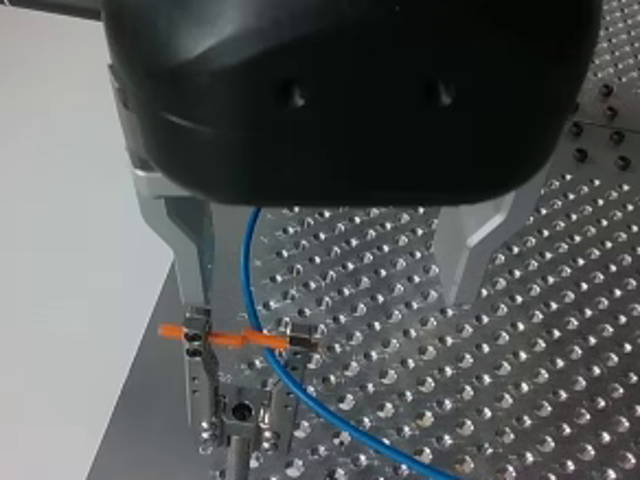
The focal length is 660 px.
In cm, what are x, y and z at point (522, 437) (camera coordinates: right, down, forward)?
(10.1, 9.9, 34.0)

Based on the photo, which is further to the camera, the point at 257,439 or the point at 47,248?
the point at 47,248

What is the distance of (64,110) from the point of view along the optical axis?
1.684 feet

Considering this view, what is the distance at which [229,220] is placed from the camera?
41.5 centimetres

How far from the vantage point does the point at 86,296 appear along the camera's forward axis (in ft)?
1.279

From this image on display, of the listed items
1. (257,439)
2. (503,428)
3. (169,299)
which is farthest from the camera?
(169,299)

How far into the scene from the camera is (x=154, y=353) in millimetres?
346

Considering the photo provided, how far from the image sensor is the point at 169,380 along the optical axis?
1.102 ft

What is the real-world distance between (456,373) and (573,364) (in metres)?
0.067

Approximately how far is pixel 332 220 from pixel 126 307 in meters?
0.138

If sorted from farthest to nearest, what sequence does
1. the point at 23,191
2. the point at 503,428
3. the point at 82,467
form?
the point at 23,191, the point at 503,428, the point at 82,467

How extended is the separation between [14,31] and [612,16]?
54.8 cm

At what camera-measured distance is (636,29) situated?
63.3 cm

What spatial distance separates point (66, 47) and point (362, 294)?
371 millimetres

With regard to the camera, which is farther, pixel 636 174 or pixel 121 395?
pixel 636 174

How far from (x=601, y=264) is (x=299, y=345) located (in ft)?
1.049

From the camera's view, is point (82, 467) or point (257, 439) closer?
point (257, 439)

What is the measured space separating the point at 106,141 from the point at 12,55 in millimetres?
147

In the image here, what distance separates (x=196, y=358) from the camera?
0.170 meters

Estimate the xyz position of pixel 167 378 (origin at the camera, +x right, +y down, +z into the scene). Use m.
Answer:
(-0.078, 0.071, 0.337)

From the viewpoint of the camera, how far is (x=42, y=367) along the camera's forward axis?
1.157ft

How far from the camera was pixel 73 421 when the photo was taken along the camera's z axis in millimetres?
331

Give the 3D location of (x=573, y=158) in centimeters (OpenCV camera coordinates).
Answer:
(18.2, -5.8, 49.6)
